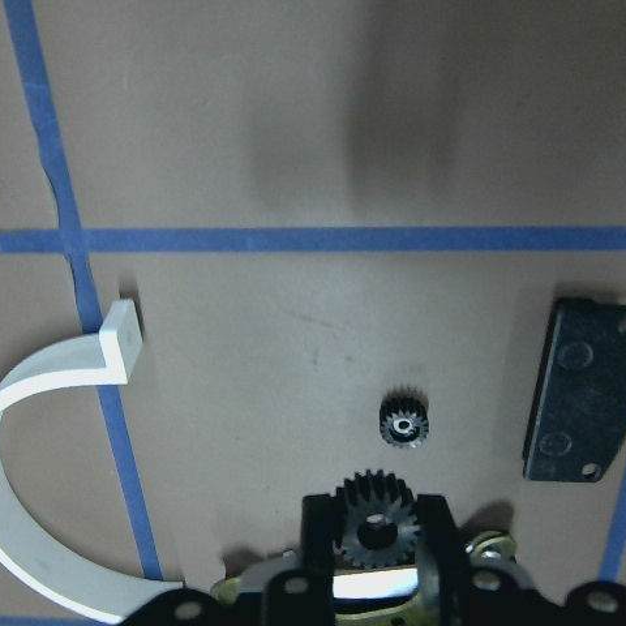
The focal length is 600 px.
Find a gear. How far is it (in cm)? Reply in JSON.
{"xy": [380, 531], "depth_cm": 14.2}
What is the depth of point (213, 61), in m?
0.208
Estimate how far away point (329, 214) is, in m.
0.231
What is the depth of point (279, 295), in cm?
24.9
